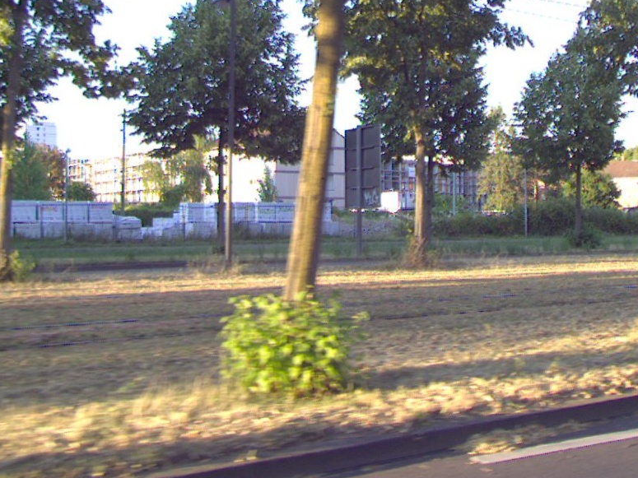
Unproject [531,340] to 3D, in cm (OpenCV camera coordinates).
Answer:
(194, 89, 747)

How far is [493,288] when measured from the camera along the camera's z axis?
41.4 feet

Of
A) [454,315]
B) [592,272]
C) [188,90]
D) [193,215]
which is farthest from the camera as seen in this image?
[193,215]

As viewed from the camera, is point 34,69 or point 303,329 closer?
point 303,329

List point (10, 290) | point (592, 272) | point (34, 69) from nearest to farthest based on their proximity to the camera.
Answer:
point (10, 290) < point (592, 272) < point (34, 69)

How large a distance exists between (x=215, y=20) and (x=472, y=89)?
43.1ft

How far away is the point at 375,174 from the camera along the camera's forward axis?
30321 millimetres

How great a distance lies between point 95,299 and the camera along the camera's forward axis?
442 inches

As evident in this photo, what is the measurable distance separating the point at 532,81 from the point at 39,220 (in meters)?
25.3

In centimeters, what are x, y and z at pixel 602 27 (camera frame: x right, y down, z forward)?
(861, -619, 2439)

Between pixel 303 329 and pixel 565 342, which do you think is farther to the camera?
pixel 565 342

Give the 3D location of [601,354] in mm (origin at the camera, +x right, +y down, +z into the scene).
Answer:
(2331, 906, 6763)

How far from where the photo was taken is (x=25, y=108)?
1093 inches

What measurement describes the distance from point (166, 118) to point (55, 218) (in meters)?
12.5

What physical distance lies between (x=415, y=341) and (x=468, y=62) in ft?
95.4

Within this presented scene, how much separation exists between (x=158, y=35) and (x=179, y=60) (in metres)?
1.62

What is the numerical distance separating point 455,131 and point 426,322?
27.7 m

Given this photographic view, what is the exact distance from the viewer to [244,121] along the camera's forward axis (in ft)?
99.1

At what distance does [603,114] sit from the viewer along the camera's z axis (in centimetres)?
4188

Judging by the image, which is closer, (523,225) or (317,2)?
(317,2)

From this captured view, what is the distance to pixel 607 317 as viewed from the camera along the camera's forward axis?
9.12 meters

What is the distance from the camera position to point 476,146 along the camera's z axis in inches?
1365

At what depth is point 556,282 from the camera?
13.6 meters
